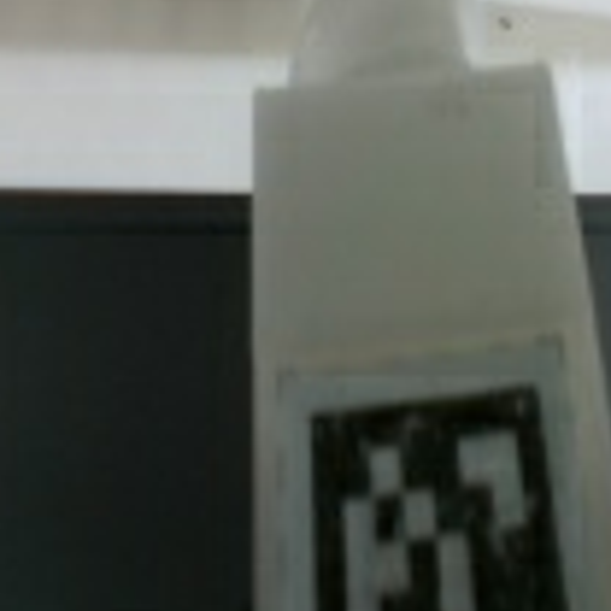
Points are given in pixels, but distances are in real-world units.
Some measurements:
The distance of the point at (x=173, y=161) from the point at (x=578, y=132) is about 7.7cm.
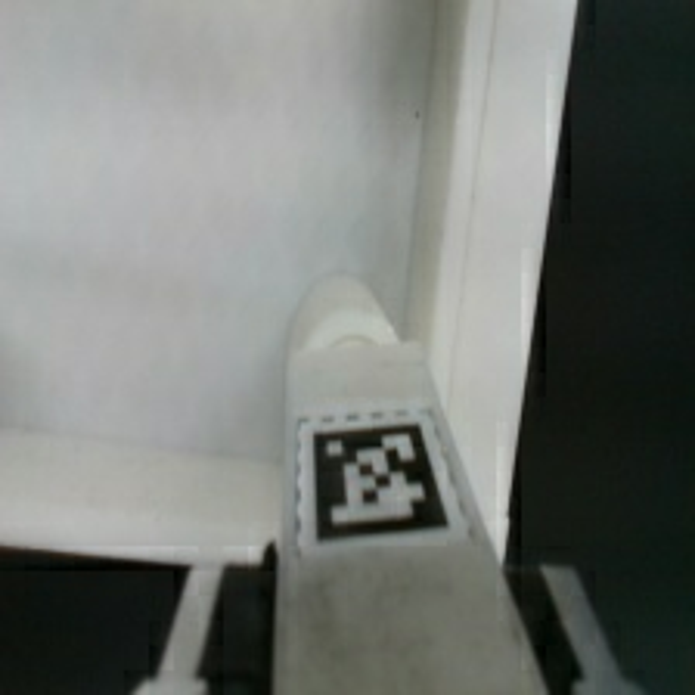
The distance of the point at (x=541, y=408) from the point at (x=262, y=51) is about 10.9cm.
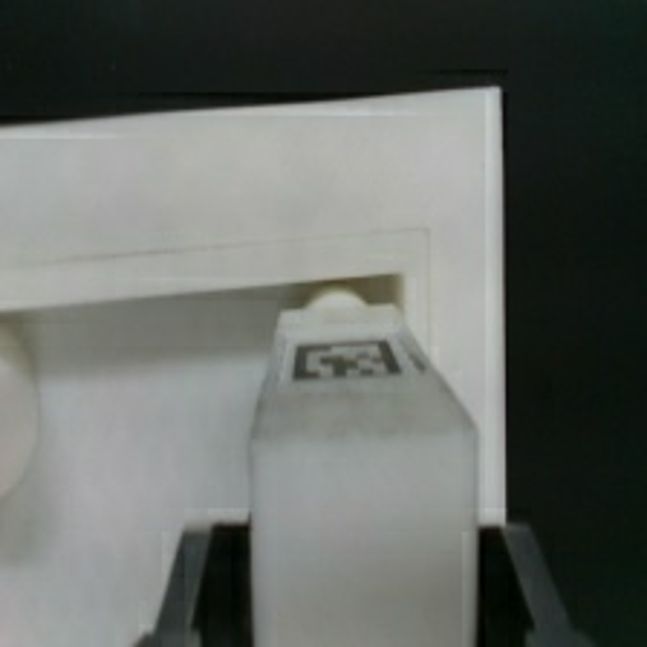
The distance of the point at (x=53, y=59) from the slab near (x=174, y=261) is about 6.3cm.
